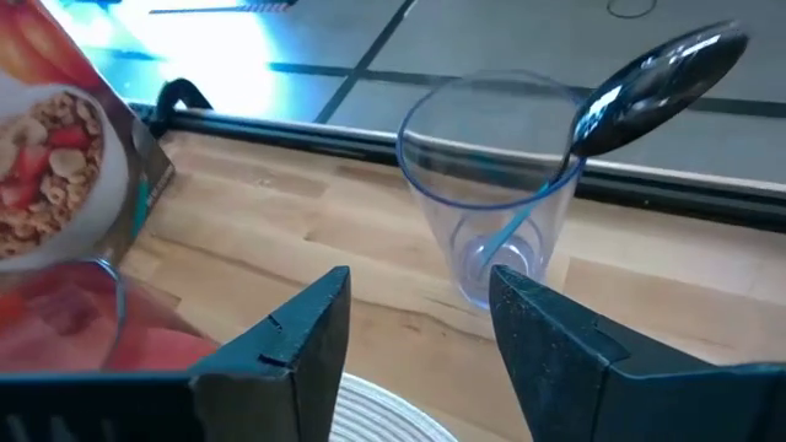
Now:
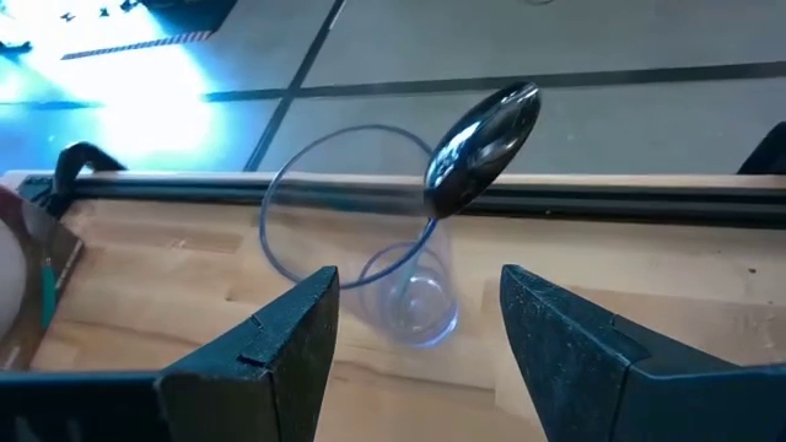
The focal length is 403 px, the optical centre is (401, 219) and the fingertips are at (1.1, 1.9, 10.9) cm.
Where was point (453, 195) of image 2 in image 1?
[602, 145]
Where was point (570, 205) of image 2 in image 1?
[671, 197]
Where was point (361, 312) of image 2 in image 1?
[446, 268]
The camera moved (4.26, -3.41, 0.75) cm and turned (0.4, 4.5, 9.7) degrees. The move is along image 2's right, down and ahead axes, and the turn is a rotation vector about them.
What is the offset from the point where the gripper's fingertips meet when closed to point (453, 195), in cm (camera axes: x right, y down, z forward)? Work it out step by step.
Match in image 1: (602, 145)
Lens distortion: small
Without the rotation = (602, 145) rotated by (-0.4, -4.5, -9.7) degrees = (549, 121)
Shift in x = 549 - 453 = 96 px
Pixels from centre = 549 - 401 = 148 px
Depth = (focal length * move right - pixels from centre * move ahead) / shift = (403 * 4.26 - 148 * 0.75) / 96 = (1716.78 - 111) / 96 = 1605.78 / 96 = 16.7 cm
Right of the camera = (x - centre x) * depth / focal length = (453 - 401) * 16.7 / 403 = 2.2 cm
Down from the camera = (y - centre y) * depth / focal length = (195 - 219) * 16.7 / 403 = -1.0 cm
From the fingertips = (right, down, depth) - fingertips = (2.2, -1.0, 16.7) - (1.1, 1.9, 10.9) = (1.1, -2.9, 5.8) cm
Is that point where the fingertips would close? no
